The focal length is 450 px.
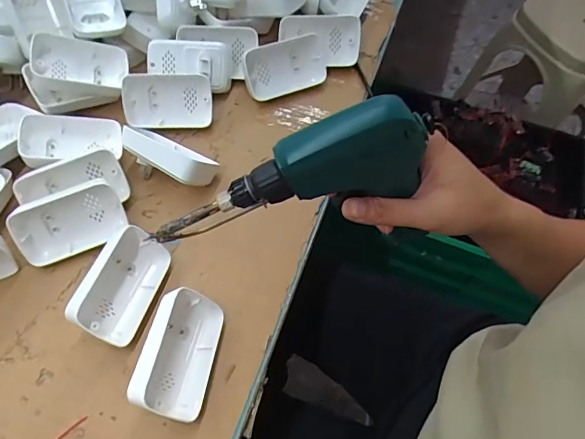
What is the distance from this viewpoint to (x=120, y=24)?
0.492 m

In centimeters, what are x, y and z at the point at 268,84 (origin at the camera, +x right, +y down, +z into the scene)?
(-2.9, -16.0, 53.4)

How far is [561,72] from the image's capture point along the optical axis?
43.99 inches

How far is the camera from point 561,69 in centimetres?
110.6

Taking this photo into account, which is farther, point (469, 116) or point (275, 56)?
point (469, 116)

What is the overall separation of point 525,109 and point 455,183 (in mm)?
1544

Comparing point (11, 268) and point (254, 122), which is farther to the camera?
point (254, 122)

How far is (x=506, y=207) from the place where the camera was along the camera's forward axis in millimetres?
342

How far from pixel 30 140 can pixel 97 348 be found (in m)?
0.225

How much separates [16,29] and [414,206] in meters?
0.452

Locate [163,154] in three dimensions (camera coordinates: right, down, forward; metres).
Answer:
(-0.123, -0.062, 0.425)

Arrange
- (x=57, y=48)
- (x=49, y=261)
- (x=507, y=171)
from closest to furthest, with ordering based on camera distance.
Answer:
(x=49, y=261) → (x=57, y=48) → (x=507, y=171)

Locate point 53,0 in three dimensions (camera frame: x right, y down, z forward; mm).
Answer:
(-266, -243, 491)

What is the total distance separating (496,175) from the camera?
101.4cm

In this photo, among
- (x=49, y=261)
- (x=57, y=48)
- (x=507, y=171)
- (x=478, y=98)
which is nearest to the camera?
(x=49, y=261)

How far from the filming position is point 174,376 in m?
0.366

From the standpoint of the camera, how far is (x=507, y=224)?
34.2 cm

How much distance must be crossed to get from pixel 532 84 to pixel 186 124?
151.0 cm

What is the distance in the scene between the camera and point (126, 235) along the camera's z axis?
1.289 ft

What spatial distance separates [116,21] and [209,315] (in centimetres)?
34.4

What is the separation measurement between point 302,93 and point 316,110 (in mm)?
28

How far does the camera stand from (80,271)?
419 mm
